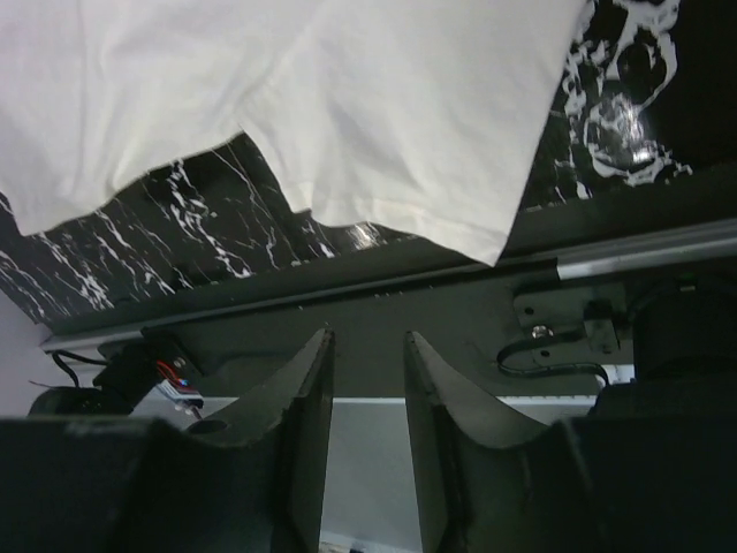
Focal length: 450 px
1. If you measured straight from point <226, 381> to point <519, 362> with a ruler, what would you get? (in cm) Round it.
The distance is about 37 cm.
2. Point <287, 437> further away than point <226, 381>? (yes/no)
No.
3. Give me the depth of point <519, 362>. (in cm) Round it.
Close to 34 cm.
